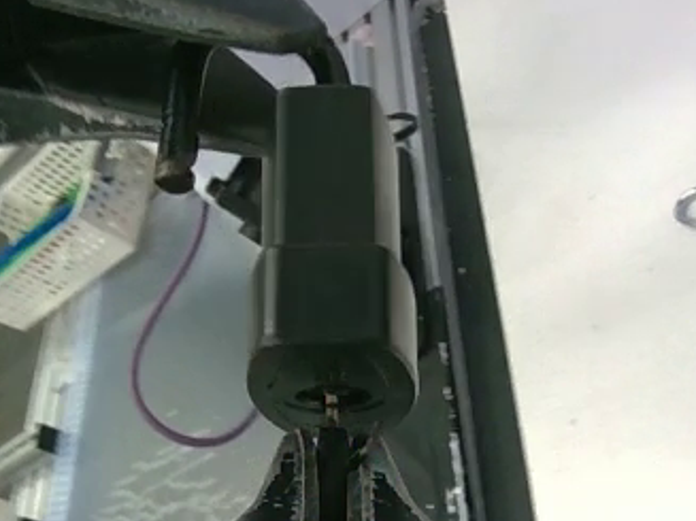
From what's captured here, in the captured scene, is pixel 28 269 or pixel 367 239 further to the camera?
pixel 28 269

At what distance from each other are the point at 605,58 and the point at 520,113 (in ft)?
0.23

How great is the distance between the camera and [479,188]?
611 millimetres

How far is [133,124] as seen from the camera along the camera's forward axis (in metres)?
0.20

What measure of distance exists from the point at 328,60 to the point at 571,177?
16.03 inches

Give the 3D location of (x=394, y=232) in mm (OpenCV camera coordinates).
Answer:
(7, -4, 134)

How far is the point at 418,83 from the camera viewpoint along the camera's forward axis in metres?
0.72

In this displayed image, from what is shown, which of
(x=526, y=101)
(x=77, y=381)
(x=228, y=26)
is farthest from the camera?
(x=77, y=381)

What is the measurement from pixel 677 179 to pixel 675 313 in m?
0.09

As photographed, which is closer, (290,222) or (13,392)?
(290,222)

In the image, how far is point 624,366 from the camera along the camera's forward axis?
45.6cm

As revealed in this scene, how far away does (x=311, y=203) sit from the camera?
5.19 inches

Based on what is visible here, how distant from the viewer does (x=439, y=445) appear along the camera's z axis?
517mm

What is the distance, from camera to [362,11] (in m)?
0.84

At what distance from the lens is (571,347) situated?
0.49 metres

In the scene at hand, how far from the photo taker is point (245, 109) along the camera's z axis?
7.59 inches

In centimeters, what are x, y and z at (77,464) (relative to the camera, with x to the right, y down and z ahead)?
(-27.6, 20.8, 83.0)

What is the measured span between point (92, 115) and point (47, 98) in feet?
0.04

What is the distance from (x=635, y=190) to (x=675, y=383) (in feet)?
0.44

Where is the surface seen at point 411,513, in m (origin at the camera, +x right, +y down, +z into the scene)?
(0.008, 0.031, 0.100)

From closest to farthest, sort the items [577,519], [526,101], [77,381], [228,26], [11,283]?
[228,26] < [577,519] < [526,101] < [77,381] < [11,283]

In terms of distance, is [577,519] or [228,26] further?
[577,519]

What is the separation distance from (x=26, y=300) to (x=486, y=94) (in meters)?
0.65
